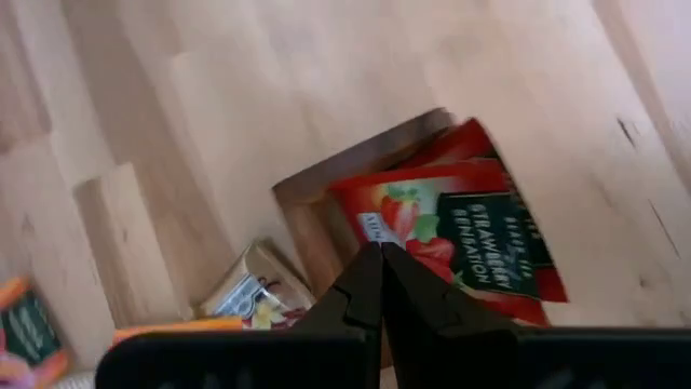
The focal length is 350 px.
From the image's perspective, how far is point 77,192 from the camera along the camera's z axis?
214mm

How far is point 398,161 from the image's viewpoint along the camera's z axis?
12.5cm

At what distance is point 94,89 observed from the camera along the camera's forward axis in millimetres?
216

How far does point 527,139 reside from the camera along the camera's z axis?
0.175 m

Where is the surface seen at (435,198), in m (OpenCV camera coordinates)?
(0.028, 0.001, 0.118)

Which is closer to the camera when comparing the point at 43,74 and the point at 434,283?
the point at 434,283

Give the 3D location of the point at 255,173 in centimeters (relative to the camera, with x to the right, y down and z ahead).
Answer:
(-5.4, -1.2, 19.7)

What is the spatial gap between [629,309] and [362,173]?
148 millimetres

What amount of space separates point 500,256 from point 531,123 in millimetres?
93

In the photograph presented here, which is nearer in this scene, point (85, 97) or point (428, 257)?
point (428, 257)

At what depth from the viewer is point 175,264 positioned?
0.202 m

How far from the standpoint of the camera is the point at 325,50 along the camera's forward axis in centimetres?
19.4

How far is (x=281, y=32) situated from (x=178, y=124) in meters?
0.081

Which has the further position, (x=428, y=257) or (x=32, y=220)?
(x=32, y=220)

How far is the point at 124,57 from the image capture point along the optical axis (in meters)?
0.213

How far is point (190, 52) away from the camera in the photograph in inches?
8.13

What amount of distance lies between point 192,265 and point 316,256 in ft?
0.333

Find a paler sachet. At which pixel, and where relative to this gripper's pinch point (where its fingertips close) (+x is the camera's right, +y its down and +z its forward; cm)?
(254, 291), offset (-6.2, 3.3, 7.6)
